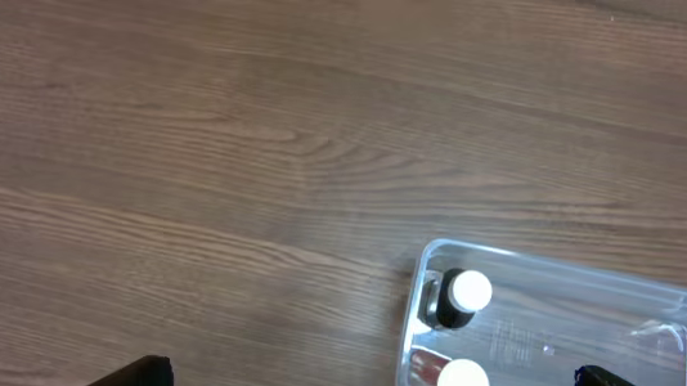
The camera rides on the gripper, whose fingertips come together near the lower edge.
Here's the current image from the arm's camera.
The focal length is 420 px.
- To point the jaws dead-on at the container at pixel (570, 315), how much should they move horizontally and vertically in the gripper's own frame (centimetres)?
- To line the gripper up with the container at pixel (570, 315) in its own frame, it should move 20.5 centimetres to the right and 19.3 centimetres down.
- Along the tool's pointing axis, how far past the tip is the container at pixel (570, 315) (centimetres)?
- Only counting the approach direction, the container at pixel (570, 315) is forward of the fingertip plane by 27.6 centimetres.
